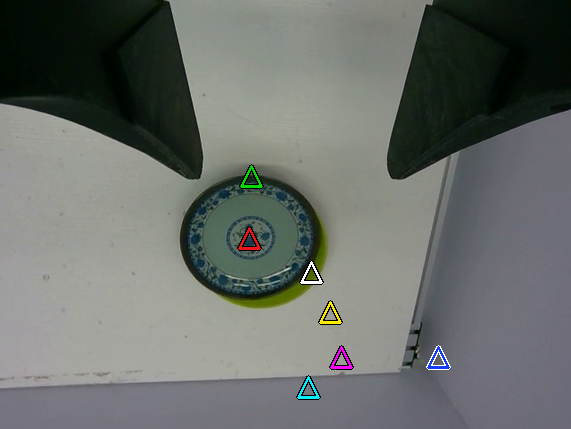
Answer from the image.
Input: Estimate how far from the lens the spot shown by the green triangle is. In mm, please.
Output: roughly 357 millimeters
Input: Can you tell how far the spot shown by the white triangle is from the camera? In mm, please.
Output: roughly 413 millimeters
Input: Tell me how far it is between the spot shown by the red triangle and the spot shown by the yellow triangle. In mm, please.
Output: roughly 163 millimeters
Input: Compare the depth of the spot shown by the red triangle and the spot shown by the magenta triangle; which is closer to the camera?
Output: the spot shown by the red triangle
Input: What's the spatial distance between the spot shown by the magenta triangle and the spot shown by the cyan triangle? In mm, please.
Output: roughly 61 millimeters
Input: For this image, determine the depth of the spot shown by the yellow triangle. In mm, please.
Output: roughly 462 millimeters
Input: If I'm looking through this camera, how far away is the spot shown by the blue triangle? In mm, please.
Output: roughly 486 millimeters
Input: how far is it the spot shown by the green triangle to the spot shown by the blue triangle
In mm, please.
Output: roughly 372 millimeters
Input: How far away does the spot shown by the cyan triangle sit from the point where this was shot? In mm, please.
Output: roughly 476 millimeters
